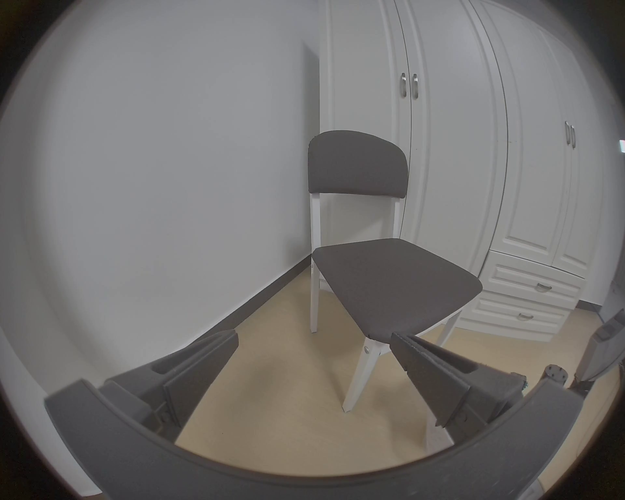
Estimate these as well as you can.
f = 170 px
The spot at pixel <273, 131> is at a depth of 0.711 meters.
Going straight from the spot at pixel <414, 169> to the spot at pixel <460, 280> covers 0.452 meters.
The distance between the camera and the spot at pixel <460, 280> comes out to 0.331 meters.
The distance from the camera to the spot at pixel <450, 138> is 0.442 meters.
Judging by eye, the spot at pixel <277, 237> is 0.912 meters from the camera.
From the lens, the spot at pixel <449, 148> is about 0.458 meters away.
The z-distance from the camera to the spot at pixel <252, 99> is 0.549 meters.
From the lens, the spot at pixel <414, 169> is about 0.555 meters away.
